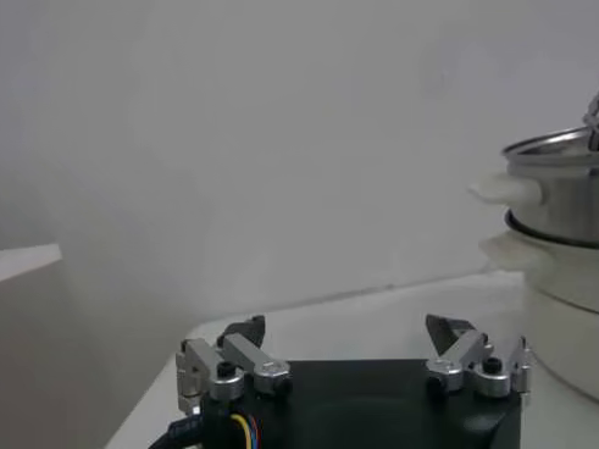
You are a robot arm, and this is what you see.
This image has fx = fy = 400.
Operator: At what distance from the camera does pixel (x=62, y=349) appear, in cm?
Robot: 76.4 centimeters
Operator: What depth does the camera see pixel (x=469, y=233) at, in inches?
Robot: 25.6 inches
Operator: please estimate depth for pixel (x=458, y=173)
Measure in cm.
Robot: 62.9 centimeters
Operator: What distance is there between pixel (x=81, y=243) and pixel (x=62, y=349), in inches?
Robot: 8.5 inches
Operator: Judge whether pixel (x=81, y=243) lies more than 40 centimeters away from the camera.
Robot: Yes
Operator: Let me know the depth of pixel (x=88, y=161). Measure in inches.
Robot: 26.4 inches
